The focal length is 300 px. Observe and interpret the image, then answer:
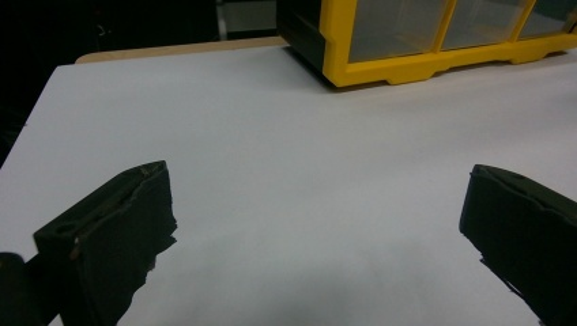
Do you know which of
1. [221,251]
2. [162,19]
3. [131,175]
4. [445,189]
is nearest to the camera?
[131,175]

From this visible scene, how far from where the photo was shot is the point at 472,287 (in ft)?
0.477

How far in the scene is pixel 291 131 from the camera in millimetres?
244

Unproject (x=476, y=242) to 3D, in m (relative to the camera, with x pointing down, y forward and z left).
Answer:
(0.023, 0.084, -0.054)

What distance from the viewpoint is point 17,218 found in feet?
0.553

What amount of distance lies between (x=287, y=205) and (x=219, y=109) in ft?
0.423

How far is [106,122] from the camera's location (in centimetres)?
24.5

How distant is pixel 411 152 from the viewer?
22.8 cm

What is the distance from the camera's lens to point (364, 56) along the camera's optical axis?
0.295 metres

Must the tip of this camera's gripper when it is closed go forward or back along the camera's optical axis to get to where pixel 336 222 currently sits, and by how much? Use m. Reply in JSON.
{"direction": "forward", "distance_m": 0.061}

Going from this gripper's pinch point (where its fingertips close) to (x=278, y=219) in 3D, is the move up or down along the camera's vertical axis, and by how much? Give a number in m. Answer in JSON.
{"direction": "down", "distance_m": 0.026}

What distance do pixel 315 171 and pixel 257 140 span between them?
55 mm

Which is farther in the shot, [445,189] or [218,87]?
[218,87]

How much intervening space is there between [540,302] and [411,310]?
0.080 metres

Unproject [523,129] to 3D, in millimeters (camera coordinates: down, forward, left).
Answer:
(-30, 258, -206)

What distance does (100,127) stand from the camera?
24.0 centimetres

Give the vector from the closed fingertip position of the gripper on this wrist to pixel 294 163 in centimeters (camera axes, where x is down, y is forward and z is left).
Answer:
(-0.7, 9.9, 0.5)

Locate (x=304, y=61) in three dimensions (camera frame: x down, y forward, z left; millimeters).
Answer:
(-123, 357, -19)

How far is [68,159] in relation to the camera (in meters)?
0.208

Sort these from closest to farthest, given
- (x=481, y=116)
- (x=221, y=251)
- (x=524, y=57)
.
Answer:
(x=221, y=251), (x=481, y=116), (x=524, y=57)

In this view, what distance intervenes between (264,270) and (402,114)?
19.4cm

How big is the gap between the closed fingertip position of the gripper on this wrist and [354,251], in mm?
66

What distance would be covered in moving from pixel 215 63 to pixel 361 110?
182 mm

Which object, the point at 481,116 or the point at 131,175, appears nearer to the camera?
the point at 131,175

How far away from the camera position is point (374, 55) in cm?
29.8

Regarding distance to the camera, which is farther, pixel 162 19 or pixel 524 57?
pixel 162 19

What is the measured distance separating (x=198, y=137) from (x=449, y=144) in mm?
202
